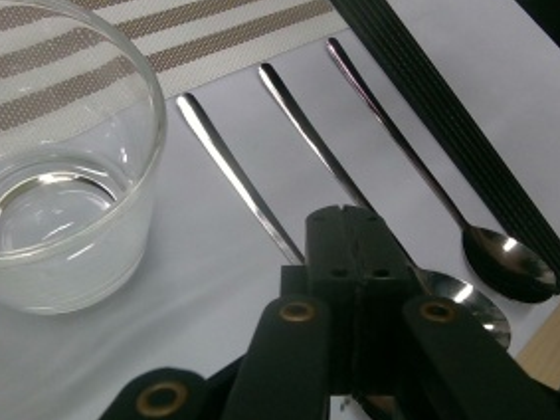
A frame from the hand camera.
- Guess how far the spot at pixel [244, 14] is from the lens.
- About 9.7 inches
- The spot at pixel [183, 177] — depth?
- About 7.8 inches
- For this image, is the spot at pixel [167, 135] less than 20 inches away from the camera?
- Yes
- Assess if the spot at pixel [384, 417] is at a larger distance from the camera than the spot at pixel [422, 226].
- No
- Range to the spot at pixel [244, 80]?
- About 9.0 inches
